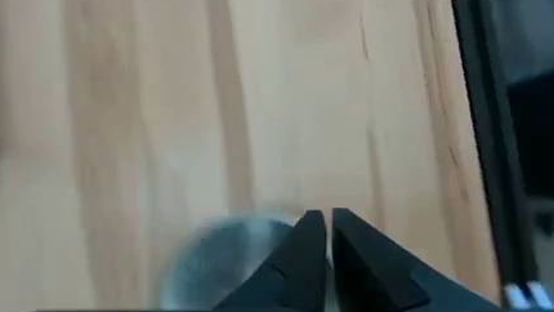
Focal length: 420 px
19 in: is pixel (181, 143) farther than that from the camera? Reply YES or NO. NO
How far from the camera would you say pixel (79, 250) is? Use a full sentence. From where the picture was taken, pixel (79, 250) is about 9.7 in away.
I'd like the distance from the camera to pixel (238, 152). Use a full sentence. The picture puts pixel (238, 152) at a depth of 9.6 in.
Checking: how far is pixel (213, 244) from my camera right now? Use a full sentence. From the viewpoint of this photo, pixel (213, 244) is 9.5 in away.
Estimate how far from the lens pixel (135, 271) is. Use a full sentence. Measured from the camera, pixel (135, 271) is 9.6 in away.
Need depth of pixel (205, 302) from the camera. Use a full sentence. The z-distance from the camera to pixel (205, 302) is 9.4 in.
